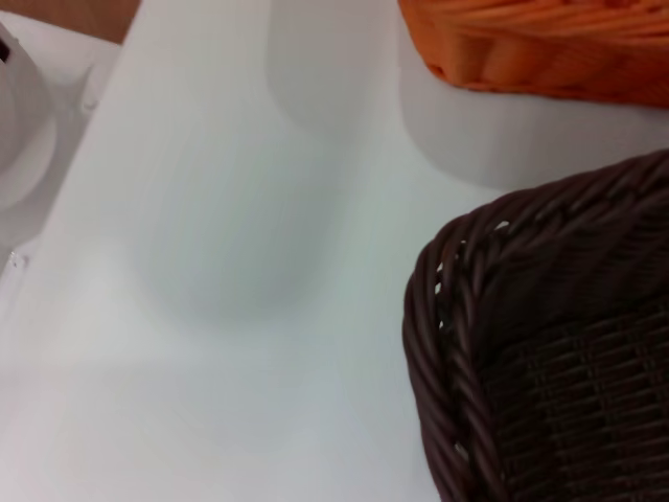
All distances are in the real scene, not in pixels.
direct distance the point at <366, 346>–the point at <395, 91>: 110 millimetres.
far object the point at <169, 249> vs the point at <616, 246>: The point at <169, 249>.
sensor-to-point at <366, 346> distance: 250 millimetres.
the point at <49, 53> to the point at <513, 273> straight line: 719 millimetres.
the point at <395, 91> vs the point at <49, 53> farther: The point at <49, 53>.
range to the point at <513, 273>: 181 millimetres.
